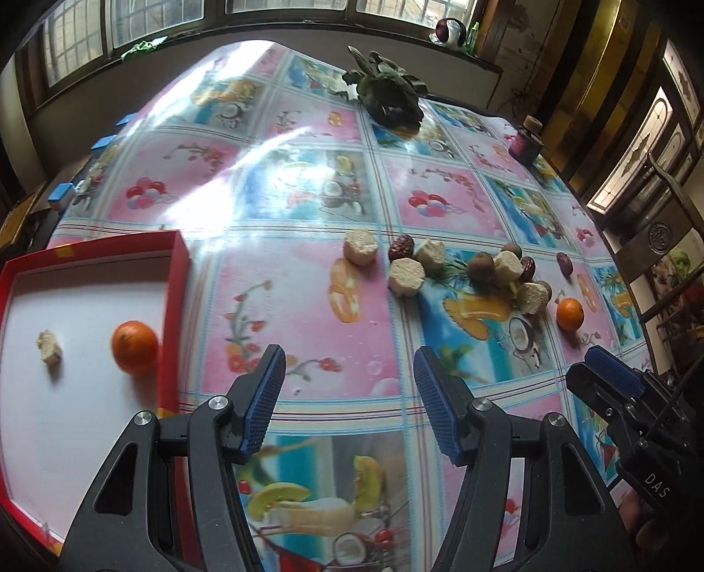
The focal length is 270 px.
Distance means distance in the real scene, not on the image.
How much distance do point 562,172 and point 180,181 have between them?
168.0cm

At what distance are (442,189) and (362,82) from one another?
0.846 ft

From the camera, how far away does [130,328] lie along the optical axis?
0.121 metres

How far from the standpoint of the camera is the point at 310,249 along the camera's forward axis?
0.214 meters

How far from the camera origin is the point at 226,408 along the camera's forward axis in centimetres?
7.2

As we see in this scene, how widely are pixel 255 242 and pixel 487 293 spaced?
0.669ft

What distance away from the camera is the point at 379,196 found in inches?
10.22

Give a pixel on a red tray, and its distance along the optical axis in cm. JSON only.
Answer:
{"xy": [175, 282], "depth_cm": 15.7}

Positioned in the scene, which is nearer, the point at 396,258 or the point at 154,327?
the point at 154,327

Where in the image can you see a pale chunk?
(49, 348)

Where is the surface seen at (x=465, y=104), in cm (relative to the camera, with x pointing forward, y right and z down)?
(53.1, 30.0, -47.0)

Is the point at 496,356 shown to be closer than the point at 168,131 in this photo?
Yes

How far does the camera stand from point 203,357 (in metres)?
0.156

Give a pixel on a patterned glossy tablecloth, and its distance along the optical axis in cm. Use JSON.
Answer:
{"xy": [308, 185], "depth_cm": 25.5}

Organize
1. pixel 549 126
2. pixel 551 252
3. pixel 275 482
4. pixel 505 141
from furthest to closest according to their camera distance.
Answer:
pixel 549 126, pixel 505 141, pixel 551 252, pixel 275 482

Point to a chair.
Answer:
[660,247]

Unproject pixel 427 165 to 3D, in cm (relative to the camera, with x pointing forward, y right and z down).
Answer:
(31.2, 10.1, -15.7)

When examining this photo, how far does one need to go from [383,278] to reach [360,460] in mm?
132

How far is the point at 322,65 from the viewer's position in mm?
400

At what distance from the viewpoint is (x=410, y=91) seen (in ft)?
1.116

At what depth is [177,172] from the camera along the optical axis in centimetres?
23.3
